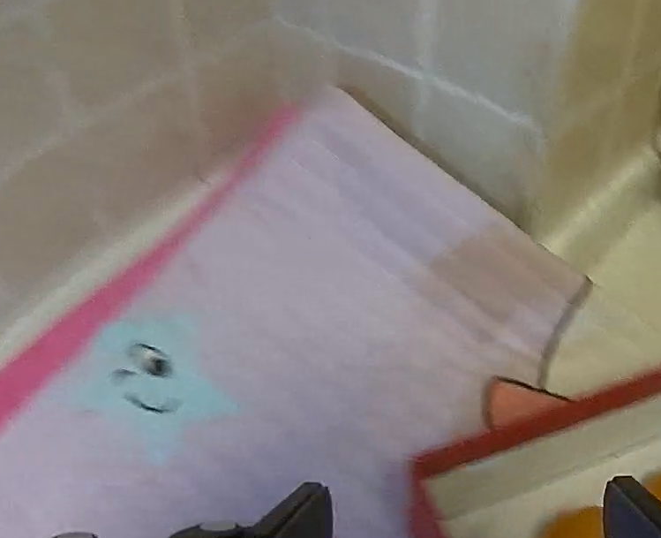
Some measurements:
[request] Depth estimate for the point at column 455, row 515, please.
[reply] 27.2 cm
[request] closer one? the point at column 567, row 4 / the point at column 412, row 7
[reply] the point at column 567, row 4
[request] Please report the distance between the lens and the point at column 403, row 120.
[reply] 36.4 cm
[request] please estimate depth for the point at column 437, row 402
[reply] 31.4 cm
